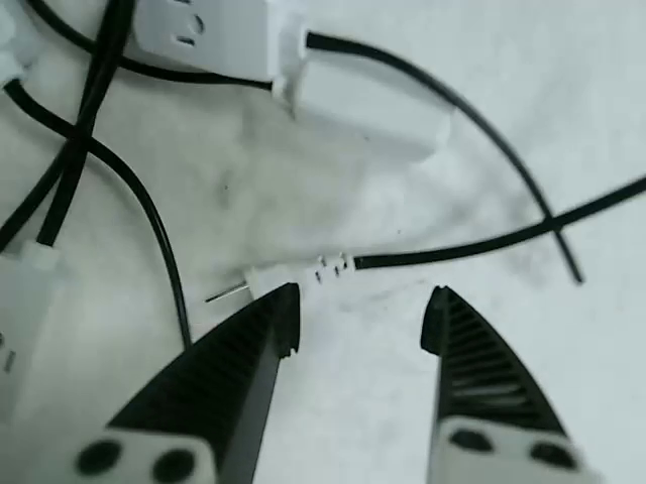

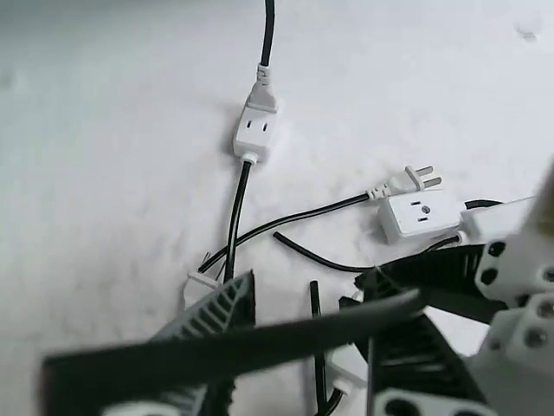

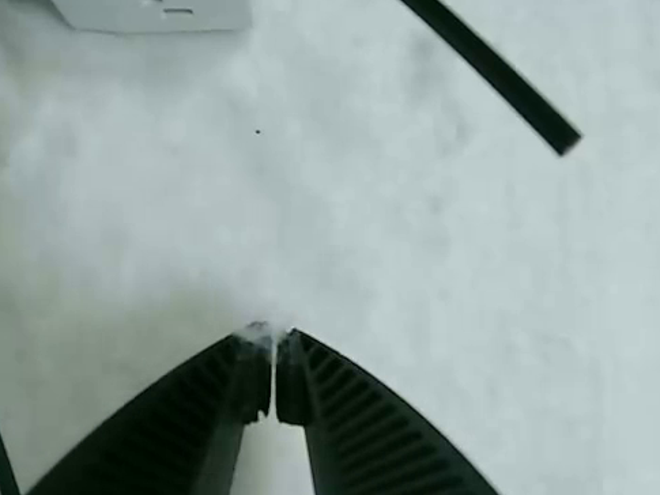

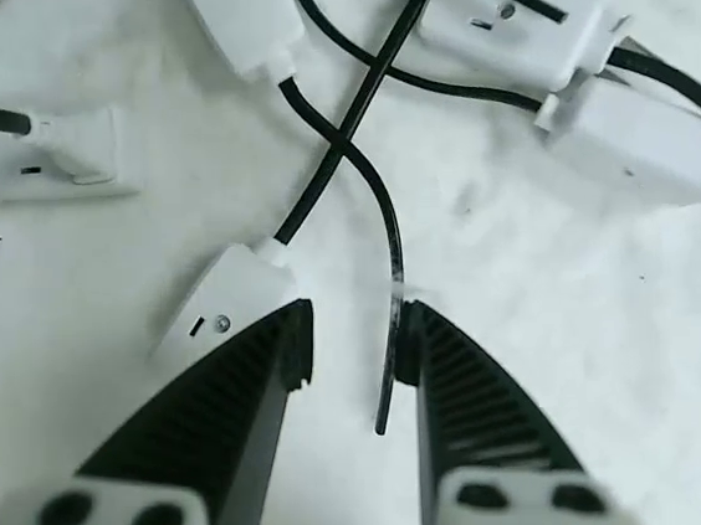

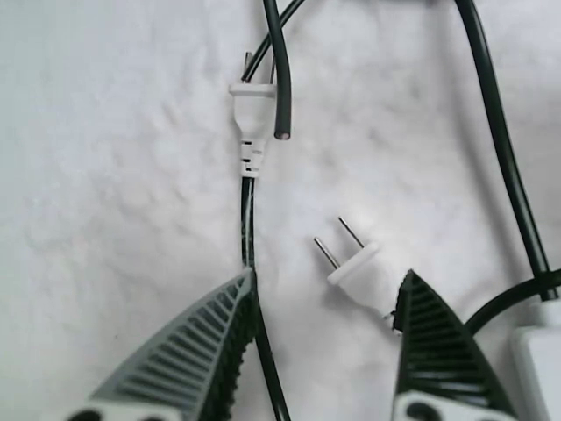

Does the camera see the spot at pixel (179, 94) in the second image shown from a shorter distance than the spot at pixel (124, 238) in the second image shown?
no
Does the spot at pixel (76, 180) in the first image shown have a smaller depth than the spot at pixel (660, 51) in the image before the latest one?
yes
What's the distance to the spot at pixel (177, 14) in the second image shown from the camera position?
35.2 cm
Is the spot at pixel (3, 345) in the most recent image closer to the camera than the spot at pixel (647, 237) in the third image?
no
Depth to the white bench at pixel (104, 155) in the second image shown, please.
28.3 cm
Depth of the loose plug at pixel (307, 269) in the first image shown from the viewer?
16.5 cm
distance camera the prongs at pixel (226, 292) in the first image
16.5 cm
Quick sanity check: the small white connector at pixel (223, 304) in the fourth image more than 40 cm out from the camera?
no
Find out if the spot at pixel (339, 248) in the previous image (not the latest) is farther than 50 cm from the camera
no
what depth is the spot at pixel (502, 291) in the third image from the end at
14.8 cm
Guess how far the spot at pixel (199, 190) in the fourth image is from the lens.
19.5 cm
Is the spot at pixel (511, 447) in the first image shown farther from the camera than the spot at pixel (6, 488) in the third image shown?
no
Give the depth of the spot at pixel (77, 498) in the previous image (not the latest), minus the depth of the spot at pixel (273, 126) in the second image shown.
-20.3 cm
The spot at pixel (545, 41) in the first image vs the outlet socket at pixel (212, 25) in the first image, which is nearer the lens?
the outlet socket at pixel (212, 25) in the first image
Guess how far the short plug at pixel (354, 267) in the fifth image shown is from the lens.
15.1 cm
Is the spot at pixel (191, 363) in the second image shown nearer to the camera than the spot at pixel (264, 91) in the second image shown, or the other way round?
the spot at pixel (191, 363) in the second image shown
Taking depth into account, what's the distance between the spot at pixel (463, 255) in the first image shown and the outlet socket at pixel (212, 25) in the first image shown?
11.2 cm
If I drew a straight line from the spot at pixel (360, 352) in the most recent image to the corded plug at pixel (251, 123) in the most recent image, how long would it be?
9.8 cm
